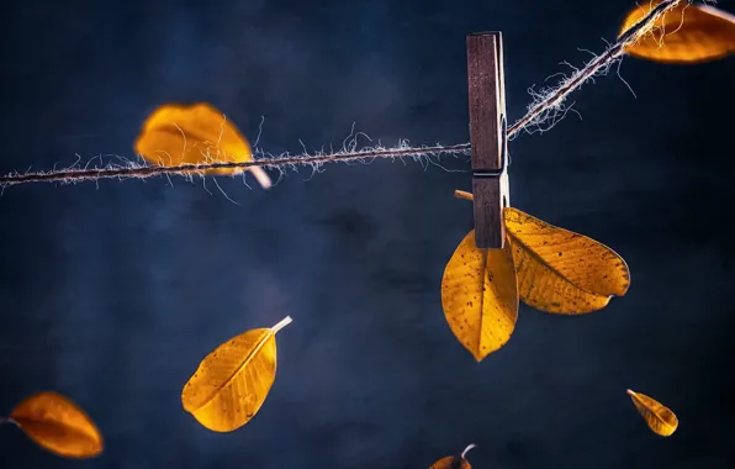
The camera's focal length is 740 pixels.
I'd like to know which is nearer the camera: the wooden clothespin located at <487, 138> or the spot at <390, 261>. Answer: the wooden clothespin located at <487, 138>
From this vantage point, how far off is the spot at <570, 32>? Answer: about 32.6 centimetres
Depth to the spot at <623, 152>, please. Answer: about 33.1 centimetres
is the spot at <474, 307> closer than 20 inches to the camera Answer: yes
